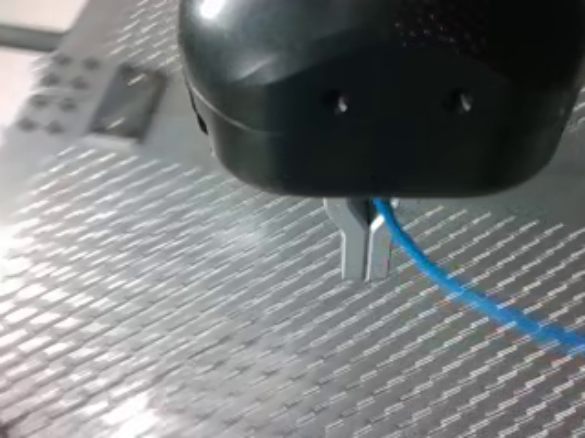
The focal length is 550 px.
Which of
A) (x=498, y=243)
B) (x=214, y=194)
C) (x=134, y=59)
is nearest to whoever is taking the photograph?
(x=498, y=243)

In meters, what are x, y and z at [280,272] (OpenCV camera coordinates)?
(-0.010, 0.044, 0.456)

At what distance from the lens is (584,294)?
0.431m

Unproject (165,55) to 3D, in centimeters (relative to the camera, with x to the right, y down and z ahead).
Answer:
(-13.3, -17.2, 60.0)

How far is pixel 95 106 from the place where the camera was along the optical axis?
0.561 meters

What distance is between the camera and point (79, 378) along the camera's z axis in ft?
1.371

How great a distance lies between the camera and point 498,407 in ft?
1.271

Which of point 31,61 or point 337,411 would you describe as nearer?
point 337,411

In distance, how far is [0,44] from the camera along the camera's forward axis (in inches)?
26.48

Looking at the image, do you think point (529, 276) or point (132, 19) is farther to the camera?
point (132, 19)

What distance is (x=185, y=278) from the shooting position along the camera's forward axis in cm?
45.8

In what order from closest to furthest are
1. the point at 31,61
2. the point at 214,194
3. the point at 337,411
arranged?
the point at 337,411, the point at 214,194, the point at 31,61

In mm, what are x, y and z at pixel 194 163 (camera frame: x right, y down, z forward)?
(-90, -51, 521)

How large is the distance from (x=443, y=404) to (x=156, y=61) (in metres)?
0.439

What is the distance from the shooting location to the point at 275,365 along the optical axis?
0.414 metres

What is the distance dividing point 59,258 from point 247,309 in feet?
0.542

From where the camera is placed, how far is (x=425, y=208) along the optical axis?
0.483 metres

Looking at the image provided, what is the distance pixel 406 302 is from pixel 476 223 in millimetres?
99

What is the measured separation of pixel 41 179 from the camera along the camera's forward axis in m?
0.518

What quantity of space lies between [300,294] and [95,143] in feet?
0.819

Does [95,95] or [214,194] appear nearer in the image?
[214,194]

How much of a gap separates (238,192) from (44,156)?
18.6 cm

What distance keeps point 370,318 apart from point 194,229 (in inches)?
6.64
